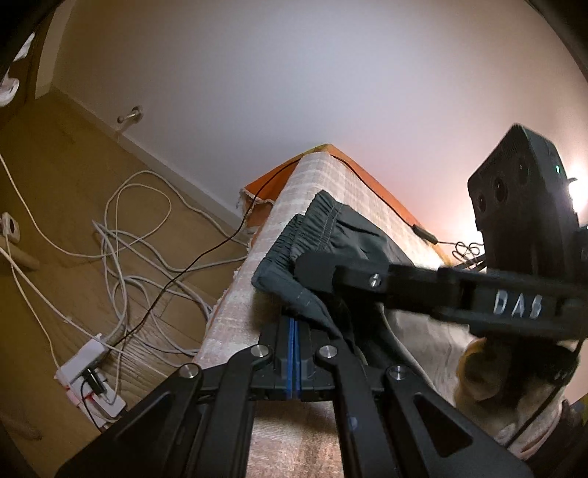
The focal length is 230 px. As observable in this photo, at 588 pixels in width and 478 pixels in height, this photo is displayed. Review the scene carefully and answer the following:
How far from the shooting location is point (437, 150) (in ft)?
1.194

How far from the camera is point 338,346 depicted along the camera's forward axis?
0.250 feet

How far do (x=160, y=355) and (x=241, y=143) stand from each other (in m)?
0.515

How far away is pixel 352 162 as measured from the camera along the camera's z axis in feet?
1.392

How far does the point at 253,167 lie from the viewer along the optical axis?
0.516 metres

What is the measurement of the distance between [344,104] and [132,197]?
0.576 meters

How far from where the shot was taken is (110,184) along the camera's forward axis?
46.7 cm

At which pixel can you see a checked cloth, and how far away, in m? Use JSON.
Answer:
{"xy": [235, 316], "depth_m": 0.135}

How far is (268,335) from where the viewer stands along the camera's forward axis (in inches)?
3.46

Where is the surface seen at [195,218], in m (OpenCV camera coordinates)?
(-0.271, -0.076, 0.598)

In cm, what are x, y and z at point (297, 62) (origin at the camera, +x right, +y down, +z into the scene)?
(1.4, -35.7, 33.2)

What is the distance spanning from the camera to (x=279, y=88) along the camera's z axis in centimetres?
37.7

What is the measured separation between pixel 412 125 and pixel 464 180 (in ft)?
0.577

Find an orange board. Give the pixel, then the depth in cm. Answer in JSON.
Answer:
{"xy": [371, 180], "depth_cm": 42.6}

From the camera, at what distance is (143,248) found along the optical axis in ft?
1.523

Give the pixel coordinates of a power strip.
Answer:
(88, 371)

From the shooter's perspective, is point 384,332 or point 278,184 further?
point 278,184

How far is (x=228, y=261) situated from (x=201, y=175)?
25.1 centimetres

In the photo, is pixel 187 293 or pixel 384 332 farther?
pixel 187 293

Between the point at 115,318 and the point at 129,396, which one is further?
the point at 115,318
